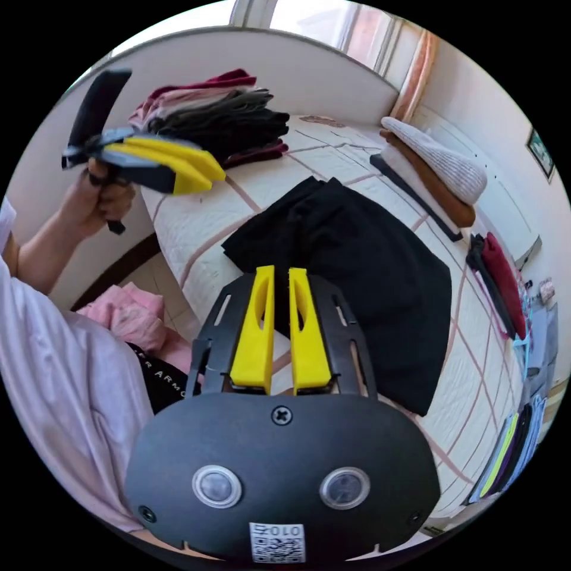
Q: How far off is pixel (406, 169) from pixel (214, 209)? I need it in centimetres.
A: 52.3 cm
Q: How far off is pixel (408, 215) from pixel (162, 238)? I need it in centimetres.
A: 54.7 cm
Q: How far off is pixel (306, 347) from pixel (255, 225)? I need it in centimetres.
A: 18.7 cm
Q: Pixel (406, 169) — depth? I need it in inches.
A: Maybe 12.9 in.
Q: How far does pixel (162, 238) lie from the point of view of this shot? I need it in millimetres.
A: Maybe 250 mm.
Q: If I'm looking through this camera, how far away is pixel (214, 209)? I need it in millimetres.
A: Roughly 242 mm.
